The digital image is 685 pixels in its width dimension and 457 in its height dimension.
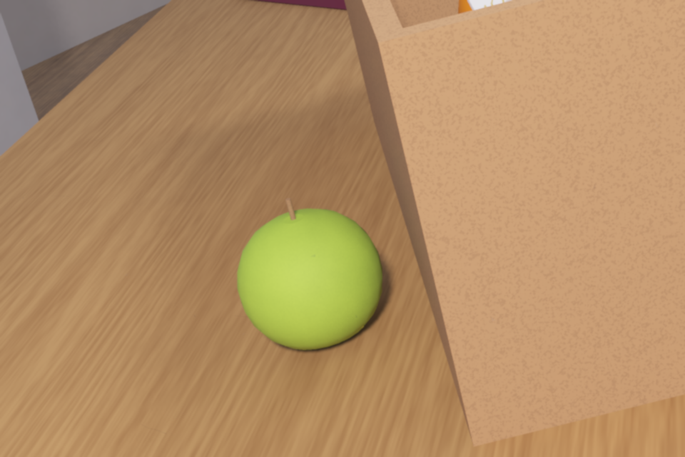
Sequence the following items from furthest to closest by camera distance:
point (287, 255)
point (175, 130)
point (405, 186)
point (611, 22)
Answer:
point (175, 130), point (287, 255), point (405, 186), point (611, 22)

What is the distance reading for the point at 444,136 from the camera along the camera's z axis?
0.48m

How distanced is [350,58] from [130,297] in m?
0.37

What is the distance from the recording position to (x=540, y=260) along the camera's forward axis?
1.644 feet

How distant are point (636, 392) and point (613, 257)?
0.06 m

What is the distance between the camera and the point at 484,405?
524 millimetres

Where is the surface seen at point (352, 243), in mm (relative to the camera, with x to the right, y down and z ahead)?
(5, 7, 609)

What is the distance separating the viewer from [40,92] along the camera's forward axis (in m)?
3.86

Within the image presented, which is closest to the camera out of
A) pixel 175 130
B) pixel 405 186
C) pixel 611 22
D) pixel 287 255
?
pixel 611 22

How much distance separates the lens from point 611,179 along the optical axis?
0.49 metres

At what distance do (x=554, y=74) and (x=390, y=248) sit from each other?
0.838 feet

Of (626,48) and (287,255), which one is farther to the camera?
(287,255)

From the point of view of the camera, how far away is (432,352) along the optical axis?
605mm

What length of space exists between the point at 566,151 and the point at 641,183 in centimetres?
3.2

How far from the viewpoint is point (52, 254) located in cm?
82.1

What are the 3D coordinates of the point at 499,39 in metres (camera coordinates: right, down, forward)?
(0.054, -0.066, 0.466)

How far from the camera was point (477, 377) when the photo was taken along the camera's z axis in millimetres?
519

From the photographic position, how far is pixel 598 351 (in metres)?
0.52

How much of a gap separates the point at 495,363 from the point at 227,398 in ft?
0.49

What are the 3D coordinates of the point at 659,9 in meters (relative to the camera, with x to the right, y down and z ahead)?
(0.110, -0.076, 0.466)

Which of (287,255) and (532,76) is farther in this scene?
(287,255)

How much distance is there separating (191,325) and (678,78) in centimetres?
30.7
